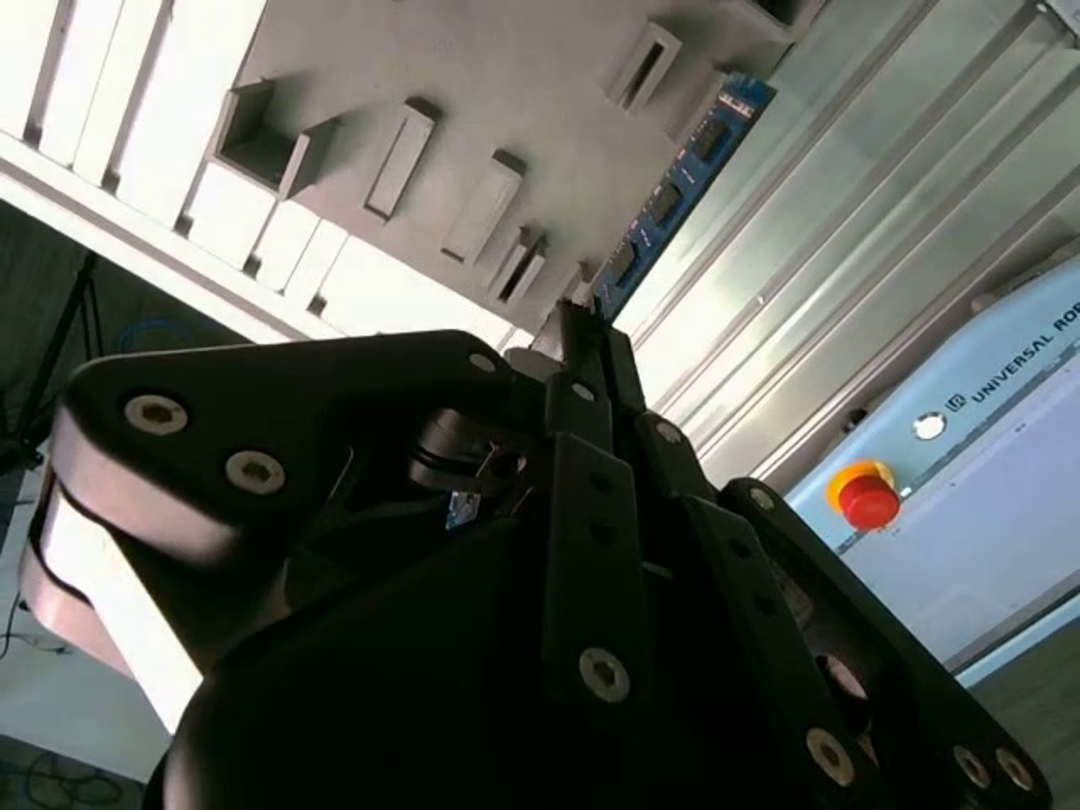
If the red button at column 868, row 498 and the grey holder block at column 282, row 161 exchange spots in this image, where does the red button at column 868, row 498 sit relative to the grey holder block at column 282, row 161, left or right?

left

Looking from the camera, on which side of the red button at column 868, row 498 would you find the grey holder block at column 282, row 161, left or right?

left

